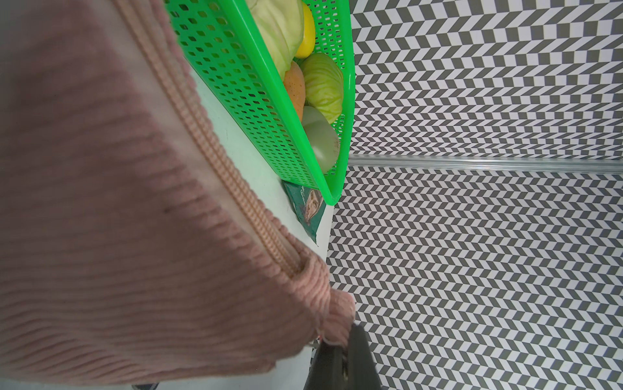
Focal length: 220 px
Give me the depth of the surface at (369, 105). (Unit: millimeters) 611 millimeters
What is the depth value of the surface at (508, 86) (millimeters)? 500 millimeters
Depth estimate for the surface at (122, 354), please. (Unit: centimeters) 7.7 centimeters
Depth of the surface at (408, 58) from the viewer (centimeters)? 47.1 centimeters
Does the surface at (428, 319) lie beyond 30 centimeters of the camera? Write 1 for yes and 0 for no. 1
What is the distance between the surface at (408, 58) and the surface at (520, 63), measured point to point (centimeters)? 22.5 centimeters
